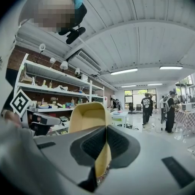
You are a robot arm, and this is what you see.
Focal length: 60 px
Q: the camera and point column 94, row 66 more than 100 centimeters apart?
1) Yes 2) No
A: 1) Yes
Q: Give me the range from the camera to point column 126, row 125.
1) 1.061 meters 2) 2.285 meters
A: 2) 2.285 meters
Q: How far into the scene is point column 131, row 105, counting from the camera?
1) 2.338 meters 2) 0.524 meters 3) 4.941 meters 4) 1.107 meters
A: 3) 4.941 meters
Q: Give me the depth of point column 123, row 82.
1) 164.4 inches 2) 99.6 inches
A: 1) 164.4 inches
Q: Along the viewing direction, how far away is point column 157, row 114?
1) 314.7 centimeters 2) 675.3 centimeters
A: 1) 314.7 centimeters
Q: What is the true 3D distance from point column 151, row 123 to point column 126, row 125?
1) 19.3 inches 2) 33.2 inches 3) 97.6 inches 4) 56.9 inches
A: 4) 56.9 inches
